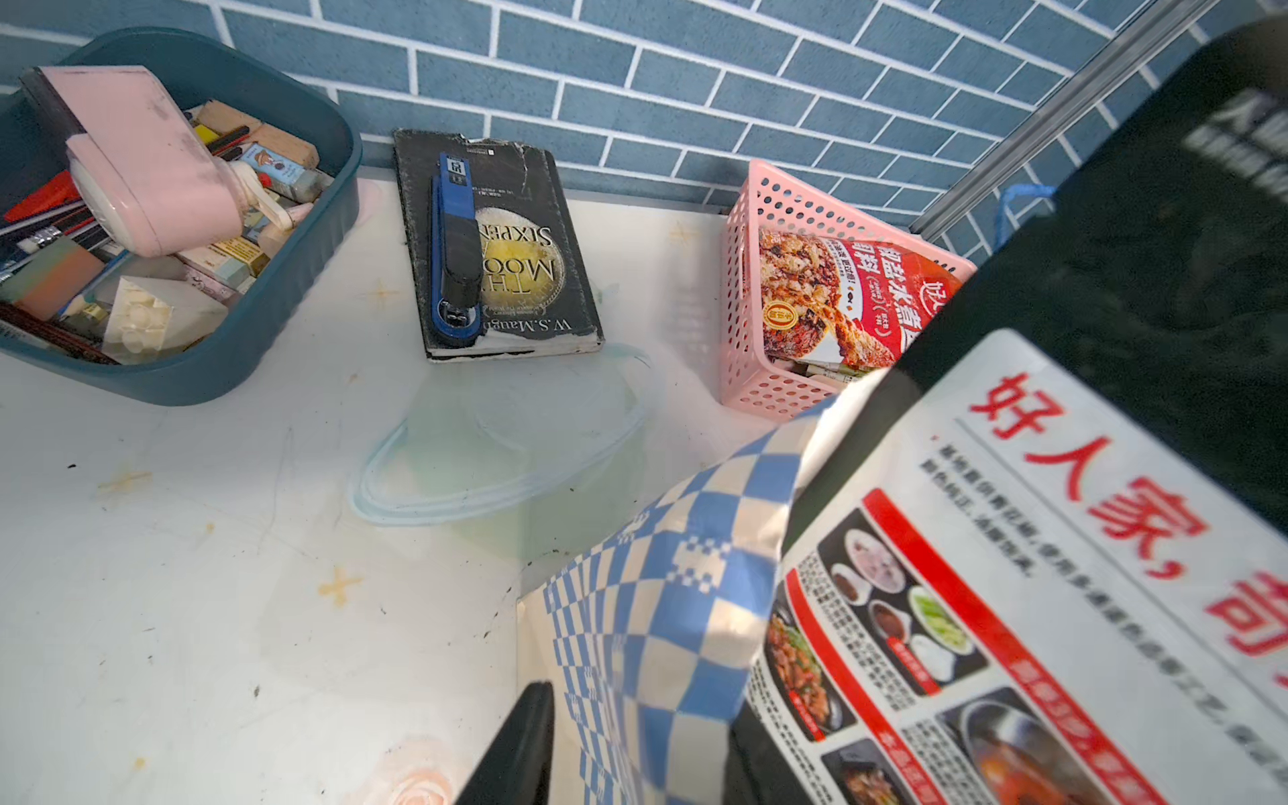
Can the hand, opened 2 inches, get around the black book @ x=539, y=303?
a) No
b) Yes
a)

